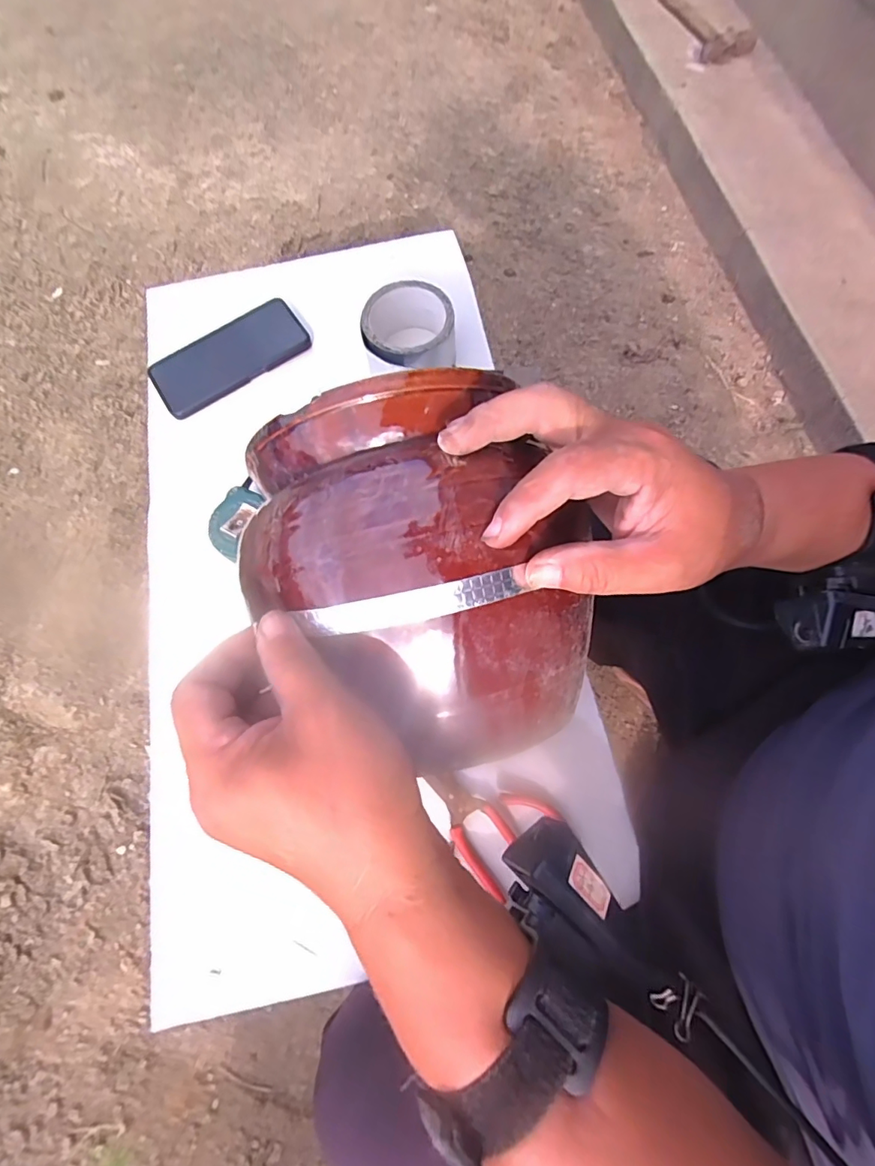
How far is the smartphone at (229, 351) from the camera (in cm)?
53.7
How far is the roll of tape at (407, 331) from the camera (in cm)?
50.2
